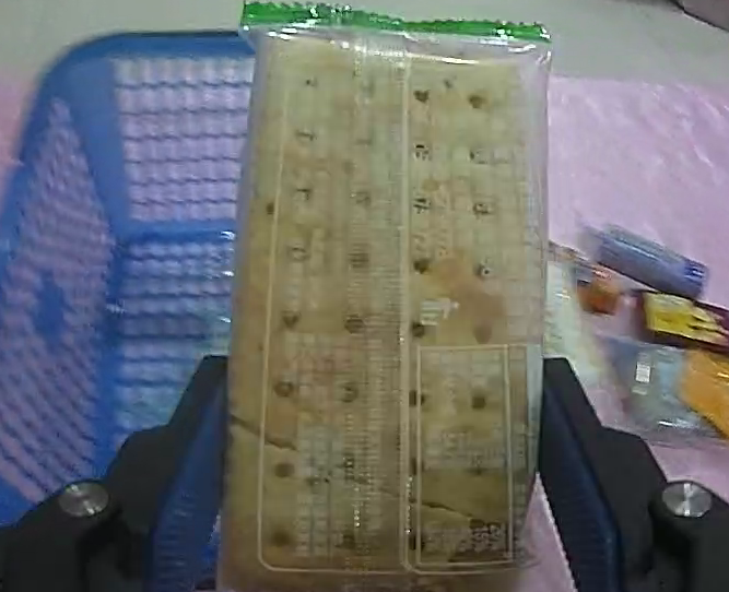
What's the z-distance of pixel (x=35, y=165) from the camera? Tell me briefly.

25.9 cm.

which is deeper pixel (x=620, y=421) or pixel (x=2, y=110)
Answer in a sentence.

Pixel (x=2, y=110) is further away.

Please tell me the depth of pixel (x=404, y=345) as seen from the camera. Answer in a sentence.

I'd say 11.0 cm.

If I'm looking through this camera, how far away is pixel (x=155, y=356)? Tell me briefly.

35.1 cm.

